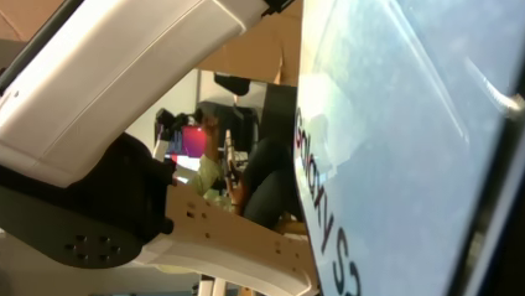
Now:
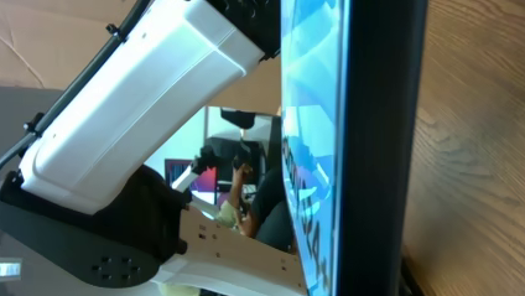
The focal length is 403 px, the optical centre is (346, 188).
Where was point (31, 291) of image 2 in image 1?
[17, 249]
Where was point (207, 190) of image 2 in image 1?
[195, 155]
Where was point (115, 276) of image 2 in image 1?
[93, 256]
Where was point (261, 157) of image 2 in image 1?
[254, 125]
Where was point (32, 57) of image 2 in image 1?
[7, 5]
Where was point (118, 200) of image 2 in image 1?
[98, 177]
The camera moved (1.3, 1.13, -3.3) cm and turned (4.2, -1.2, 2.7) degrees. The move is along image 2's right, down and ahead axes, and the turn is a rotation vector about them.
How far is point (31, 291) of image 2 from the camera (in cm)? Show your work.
Match in image 1: (17, 249)
Lens distortion: too large to triangulate
Depth ≈ 348.9 cm
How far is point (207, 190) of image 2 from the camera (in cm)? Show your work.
Match in image 1: (195, 155)
Lens distortion: small
Corrected for the turn = (195, 155) rotated by (-4.2, 1.2, -2.7) degrees = (204, 192)
Parallax in x = 204 - 207 = -3 px, too small to triangulate
Depth ≈ 266.9 cm
